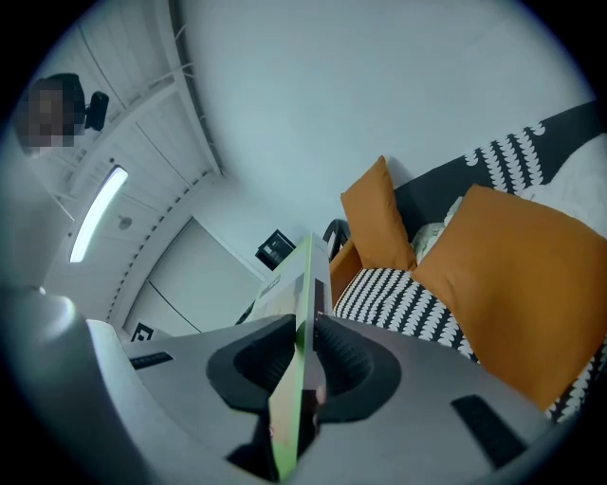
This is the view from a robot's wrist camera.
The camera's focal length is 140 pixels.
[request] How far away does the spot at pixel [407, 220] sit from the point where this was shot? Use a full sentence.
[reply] The z-distance from the camera to the spot at pixel [407, 220] is 0.68 m.
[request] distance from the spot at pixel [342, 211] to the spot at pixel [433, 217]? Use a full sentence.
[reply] The straight-line distance between the spot at pixel [342, 211] and the spot at pixel [433, 217] is 0.75 m.
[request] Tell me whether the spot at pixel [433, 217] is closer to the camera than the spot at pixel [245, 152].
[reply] Yes
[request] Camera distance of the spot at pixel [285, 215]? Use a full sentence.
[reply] From the lens, the spot at pixel [285, 215] is about 2.32 m away.
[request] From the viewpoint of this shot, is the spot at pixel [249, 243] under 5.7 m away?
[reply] Yes
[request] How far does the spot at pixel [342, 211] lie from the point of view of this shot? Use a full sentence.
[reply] The picture puts the spot at pixel [342, 211] at a depth of 1.20 m.
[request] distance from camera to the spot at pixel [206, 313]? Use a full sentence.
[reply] From the lens, the spot at pixel [206, 313] is about 2.55 m away.
